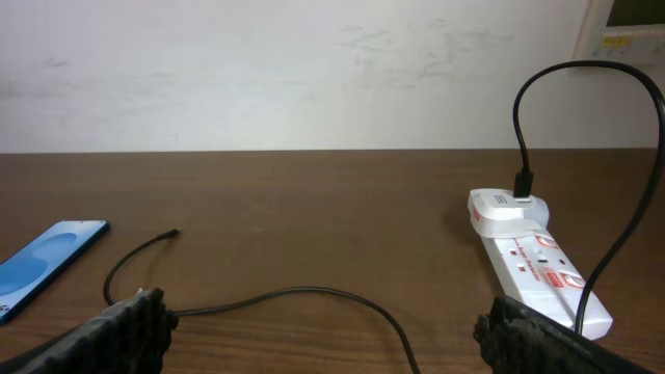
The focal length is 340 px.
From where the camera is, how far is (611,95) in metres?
0.541

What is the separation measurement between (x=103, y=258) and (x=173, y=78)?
34.2 centimetres

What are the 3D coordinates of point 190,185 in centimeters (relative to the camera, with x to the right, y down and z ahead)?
(-22.2, -0.1, 53.7)

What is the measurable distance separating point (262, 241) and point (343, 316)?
0.475 feet

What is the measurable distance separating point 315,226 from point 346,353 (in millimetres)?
176

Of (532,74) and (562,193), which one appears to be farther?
(532,74)

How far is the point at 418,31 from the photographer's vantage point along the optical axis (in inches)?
20.59

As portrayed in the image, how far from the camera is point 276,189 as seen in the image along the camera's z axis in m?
0.510

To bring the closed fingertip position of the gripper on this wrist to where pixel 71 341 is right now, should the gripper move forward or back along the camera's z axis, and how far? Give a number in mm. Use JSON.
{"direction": "back", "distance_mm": 31}

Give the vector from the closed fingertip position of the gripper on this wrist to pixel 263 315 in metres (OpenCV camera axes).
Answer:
(-0.060, 0.083, 0.212)

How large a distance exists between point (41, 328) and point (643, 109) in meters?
0.855

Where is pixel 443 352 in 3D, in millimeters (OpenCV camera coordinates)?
(90, 132, 265)

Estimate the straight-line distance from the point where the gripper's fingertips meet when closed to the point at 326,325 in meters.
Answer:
0.216

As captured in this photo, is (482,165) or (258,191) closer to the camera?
(258,191)

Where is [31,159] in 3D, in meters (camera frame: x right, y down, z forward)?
(-0.600, -0.053, 0.672)

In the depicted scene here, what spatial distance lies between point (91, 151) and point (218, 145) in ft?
0.888

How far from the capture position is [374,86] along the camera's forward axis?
56.9 centimetres

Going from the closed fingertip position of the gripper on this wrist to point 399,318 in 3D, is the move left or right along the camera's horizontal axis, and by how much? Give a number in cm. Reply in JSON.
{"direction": "right", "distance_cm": 6.2}

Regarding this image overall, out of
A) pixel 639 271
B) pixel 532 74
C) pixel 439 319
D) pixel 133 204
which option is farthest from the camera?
pixel 532 74

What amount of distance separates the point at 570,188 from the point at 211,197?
516 millimetres

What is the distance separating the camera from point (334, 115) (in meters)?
0.601

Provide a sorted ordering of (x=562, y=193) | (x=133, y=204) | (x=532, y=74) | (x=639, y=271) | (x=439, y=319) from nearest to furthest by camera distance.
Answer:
(x=439, y=319), (x=639, y=271), (x=562, y=193), (x=133, y=204), (x=532, y=74)

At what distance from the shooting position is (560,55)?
20.47 inches

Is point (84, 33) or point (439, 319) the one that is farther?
point (84, 33)

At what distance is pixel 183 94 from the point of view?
0.605 metres

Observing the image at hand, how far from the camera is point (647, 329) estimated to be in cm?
27.3

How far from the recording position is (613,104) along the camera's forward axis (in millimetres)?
548
